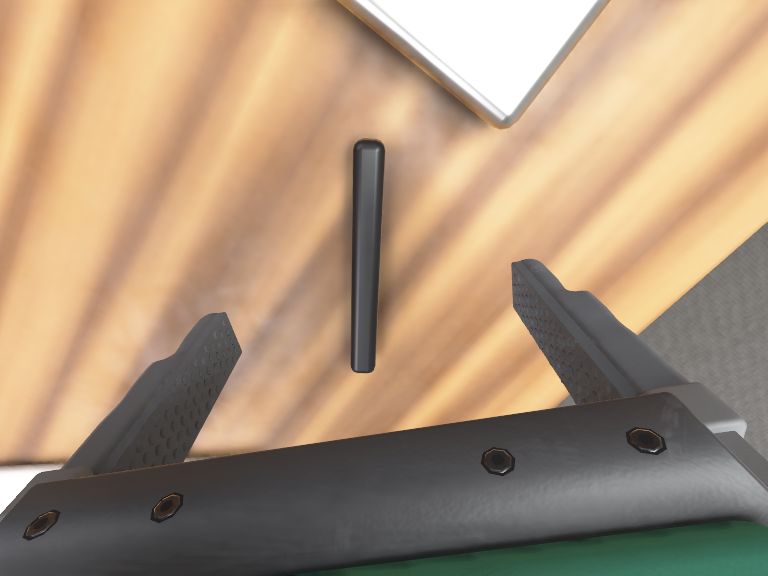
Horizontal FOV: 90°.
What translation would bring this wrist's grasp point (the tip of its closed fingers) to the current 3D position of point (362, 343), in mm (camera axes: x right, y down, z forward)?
(-7, 25, 80)

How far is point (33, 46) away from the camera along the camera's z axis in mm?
177

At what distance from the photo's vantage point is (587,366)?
0.09 m

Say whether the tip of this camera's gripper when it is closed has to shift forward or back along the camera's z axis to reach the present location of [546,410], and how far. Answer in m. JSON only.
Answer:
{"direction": "back", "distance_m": 0.090}

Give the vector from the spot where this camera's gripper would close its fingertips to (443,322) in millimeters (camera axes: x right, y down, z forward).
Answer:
(43, 14, 94)

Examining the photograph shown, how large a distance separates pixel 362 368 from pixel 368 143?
0.433 feet

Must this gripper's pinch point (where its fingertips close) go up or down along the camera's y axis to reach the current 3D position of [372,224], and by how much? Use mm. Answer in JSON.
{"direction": "up", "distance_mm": 41}

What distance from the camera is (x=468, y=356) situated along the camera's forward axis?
0.26m

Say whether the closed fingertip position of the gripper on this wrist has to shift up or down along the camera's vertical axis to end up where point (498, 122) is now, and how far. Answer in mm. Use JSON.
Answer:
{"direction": "up", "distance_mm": 82}

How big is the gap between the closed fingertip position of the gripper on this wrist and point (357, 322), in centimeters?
7.6

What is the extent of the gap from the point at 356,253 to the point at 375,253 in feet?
0.03

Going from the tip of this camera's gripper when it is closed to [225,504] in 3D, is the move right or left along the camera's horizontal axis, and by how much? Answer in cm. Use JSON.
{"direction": "left", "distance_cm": 1.8}

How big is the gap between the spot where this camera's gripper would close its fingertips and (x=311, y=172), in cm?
9.2

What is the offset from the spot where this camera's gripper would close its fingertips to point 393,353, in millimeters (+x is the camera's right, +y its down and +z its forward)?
(12, 35, 104)

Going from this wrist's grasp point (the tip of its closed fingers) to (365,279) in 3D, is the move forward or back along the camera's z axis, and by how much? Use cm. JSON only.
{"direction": "forward", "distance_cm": 6.2}

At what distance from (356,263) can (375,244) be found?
15 mm

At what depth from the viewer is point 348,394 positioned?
271 millimetres

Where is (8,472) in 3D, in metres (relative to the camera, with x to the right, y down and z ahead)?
(-0.279, 0.137, 0.287)

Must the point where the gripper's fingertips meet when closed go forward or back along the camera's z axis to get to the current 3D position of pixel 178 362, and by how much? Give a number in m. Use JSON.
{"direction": "back", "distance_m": 0.030}

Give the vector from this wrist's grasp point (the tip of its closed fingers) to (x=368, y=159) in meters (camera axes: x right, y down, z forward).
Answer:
(-0.002, -0.070, 0.034)
